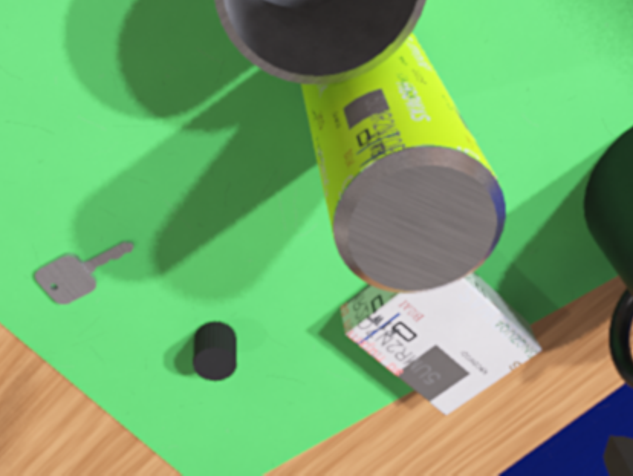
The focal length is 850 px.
the box located at (441, 337) sideways distance from gripper = 9.5 centimeters to the right
the cap located at (214, 351) side relative to gripper (left/right) = left
the key located at (75, 273) sideways distance from gripper = 8.6 centimeters to the left
nearer to end effector the can located at (404, 176) vs pixel (572, 257) = the can located at (404, 176)
the cap located at (214, 351) forward distance from tips along the approach axis = 24.2 centimeters
